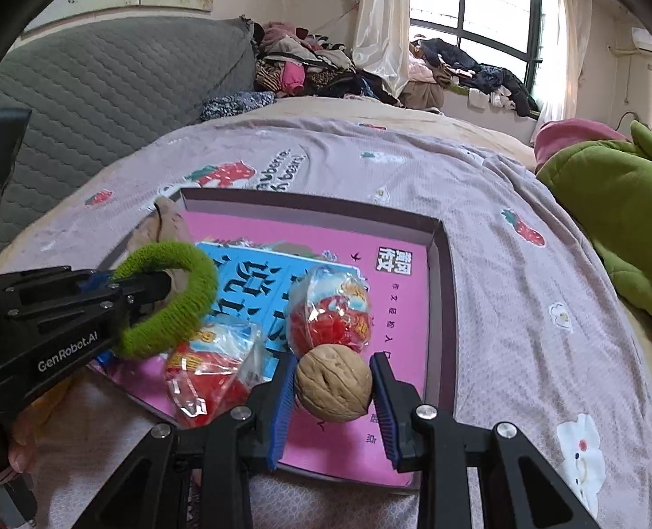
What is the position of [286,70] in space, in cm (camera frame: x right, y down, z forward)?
(-23.7, -114.0, 128.3)

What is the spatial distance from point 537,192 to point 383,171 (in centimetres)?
28.2

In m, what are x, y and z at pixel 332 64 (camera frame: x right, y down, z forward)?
(0.028, -1.300, 1.409)

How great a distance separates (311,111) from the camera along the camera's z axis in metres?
0.904

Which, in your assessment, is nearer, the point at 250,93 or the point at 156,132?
the point at 156,132

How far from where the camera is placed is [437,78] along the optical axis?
1816mm

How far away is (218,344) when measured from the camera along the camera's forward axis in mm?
119

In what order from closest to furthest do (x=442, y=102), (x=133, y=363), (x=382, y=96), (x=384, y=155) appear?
(x=133, y=363), (x=384, y=155), (x=382, y=96), (x=442, y=102)

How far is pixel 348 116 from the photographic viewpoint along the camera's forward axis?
2.781 feet

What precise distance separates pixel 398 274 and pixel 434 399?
0.370ft

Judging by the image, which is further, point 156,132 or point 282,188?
point 156,132

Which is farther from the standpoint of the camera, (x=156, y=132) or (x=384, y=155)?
(x=156, y=132)

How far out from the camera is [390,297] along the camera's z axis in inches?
8.05

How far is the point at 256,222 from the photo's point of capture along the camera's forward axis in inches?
10.94

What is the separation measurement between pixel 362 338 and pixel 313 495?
0.306ft

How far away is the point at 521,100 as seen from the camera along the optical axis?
164.3 centimetres

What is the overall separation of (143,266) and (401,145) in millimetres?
518

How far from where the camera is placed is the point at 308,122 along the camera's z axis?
23.66 inches

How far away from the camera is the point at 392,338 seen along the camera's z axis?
176 millimetres

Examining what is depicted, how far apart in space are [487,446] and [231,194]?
0.305 m

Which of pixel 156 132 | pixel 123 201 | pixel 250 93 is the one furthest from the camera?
pixel 250 93

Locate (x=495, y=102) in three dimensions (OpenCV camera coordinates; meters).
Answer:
(1.468, -1.494, 1.754)

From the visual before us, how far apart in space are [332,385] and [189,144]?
24.73 inches
